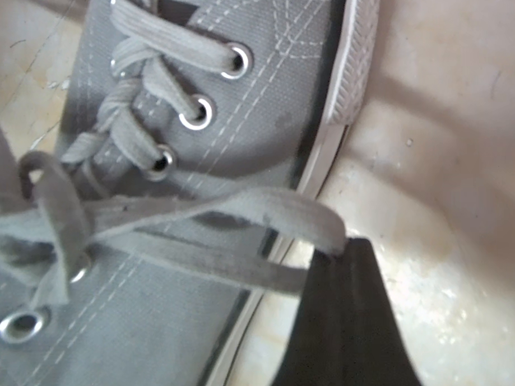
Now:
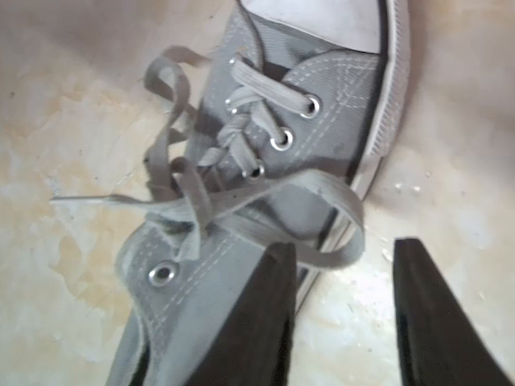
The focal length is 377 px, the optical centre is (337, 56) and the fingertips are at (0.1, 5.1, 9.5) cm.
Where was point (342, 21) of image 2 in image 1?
out of view
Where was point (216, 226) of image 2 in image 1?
[105, 247]
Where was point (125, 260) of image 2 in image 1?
out of view
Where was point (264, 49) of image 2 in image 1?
out of view
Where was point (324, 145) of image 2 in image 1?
[261, 117]
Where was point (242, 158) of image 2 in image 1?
[132, 146]
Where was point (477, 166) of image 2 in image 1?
[475, 125]
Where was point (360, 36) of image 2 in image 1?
out of view
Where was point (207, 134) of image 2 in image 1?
[85, 112]
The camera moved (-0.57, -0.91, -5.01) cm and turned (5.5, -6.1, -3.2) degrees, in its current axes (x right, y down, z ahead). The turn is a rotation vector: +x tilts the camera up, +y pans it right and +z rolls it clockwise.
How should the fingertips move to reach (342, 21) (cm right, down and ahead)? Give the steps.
In image 1: out of view, so can't triangulate
Depth by eye ≈ 15.2 cm
Right of the camera = (x - centre x) · depth / focal length = (342 - 337) · 15.2 / 377 = 0.2 cm
Down from the camera = (y - centre y) · depth / focal length = (21 - 56) · 15.2 / 377 = -1.4 cm
Offset = (right, down, depth) - fingertips = (0.2, -1.4, 15.2) - (0.1, 5.1, 9.5) = (0.1, -6.5, 5.7) cm
Between the fingers? no
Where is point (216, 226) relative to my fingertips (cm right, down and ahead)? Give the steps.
In image 1: (105, 247)
Lens distortion: small
Without the rotation = (105, 247) rotated by (-5.5, 6.1, 3.2) degrees = (136, 269)
Shift in x = 136 - 216 = -80 px
Pixels from centre = 136 - 337 = -201 px
Depth = (focal length · move right - pixels from centre · move ahead) / shift = (377 · (-0.57) - (-201) · (-5.01)) / (-80) = (-214.89 - 1007.01) / (-80) = -1221.9 / (-80) = 15.3 cm
Right of the camera ≈ -4.9 cm
Down from the camera ≈ 6.4 cm
Offset = (right, down, depth) - fingertips = (-4.9, 6.4, 15.3) - (0.1, 5.1, 9.5) = (-5.0, 1.3, 5.8) cm
Between the fingers? no
